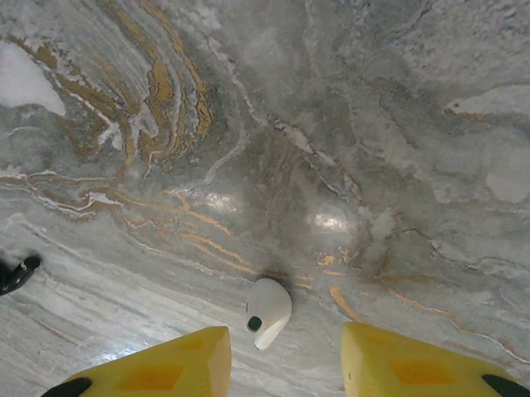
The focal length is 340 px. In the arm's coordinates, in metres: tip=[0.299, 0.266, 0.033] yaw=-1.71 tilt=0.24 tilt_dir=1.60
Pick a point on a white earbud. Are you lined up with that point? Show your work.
White earbud: pixel (265, 312)
Where the gripper would land: (299, 294)
Offset right in the image ≈ -0.009 m
Offset up in the image ≈ 0.000 m
Image right, in the arm's axes = (cos(yaw), sin(yaw)) = (cos(-1.71), sin(-1.71)) = (-0.139, -0.990)
Image up, in the arm's axes = (-sin(yaw), cos(yaw)) = (0.990, -0.139)
Move = offset right * image right + offset up * image up = -0.009 * (-0.139, -0.990) + 0.000 * (0.990, -0.139) = (0.001, 0.009) m
New position = tip + move = (0.299, 0.266) + (0.001, 0.009) = (0.300, 0.275) m
Distance to move = sqrt(0.001^2 + 0.009^2) = 0.009 m
Lined up (within 0.02 m)? 0.009 < 0.02, so yes
